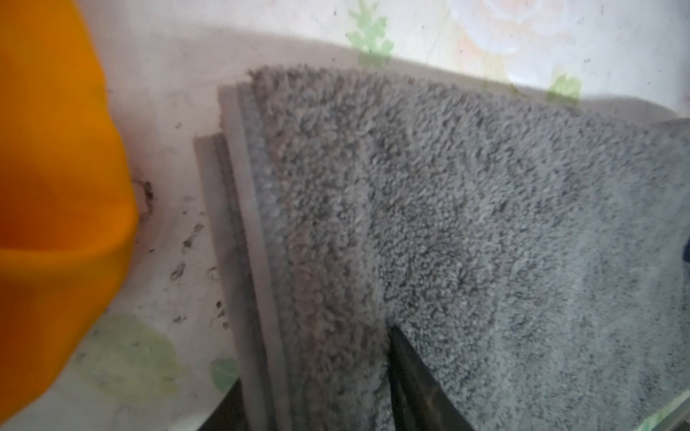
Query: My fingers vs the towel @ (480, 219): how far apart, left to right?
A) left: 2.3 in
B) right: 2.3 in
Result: B)
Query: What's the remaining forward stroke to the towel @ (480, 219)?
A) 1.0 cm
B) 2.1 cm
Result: B)
